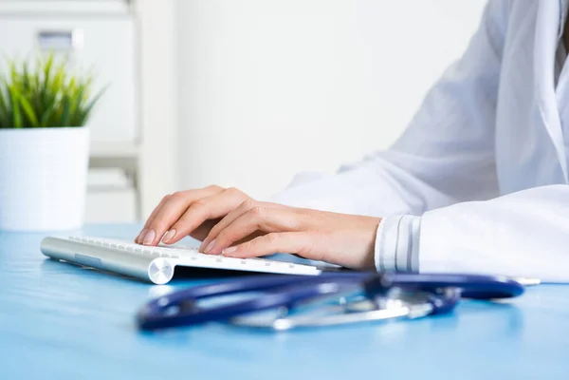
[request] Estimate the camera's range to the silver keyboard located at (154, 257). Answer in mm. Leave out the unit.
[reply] 924
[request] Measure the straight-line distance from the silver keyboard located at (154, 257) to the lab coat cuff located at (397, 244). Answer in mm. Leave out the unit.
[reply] 193
